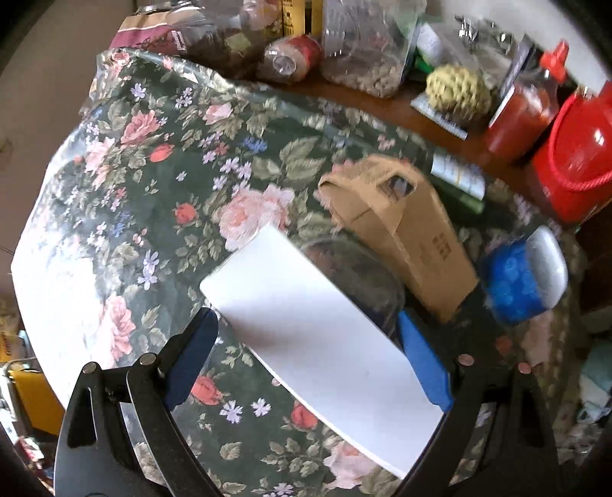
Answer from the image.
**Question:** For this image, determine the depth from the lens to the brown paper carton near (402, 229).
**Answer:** 111 millimeters.

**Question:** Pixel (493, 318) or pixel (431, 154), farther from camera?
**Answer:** Pixel (431, 154).

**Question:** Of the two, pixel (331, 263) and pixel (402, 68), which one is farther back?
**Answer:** Pixel (402, 68).

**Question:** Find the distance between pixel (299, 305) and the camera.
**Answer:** 101 millimeters.

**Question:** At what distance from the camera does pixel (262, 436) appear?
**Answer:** 103 millimeters.

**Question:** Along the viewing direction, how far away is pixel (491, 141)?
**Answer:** 180 millimeters.

